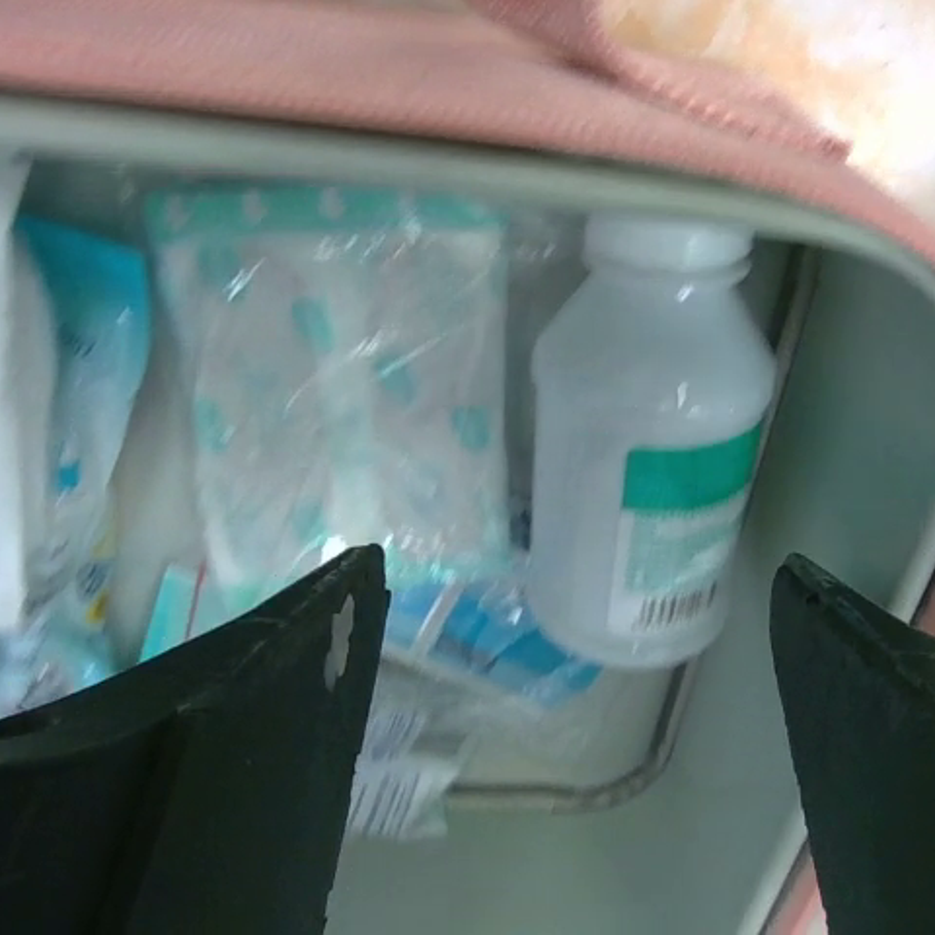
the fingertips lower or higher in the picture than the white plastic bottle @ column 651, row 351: lower
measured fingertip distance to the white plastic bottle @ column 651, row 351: 1.7 inches
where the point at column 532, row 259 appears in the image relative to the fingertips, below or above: above
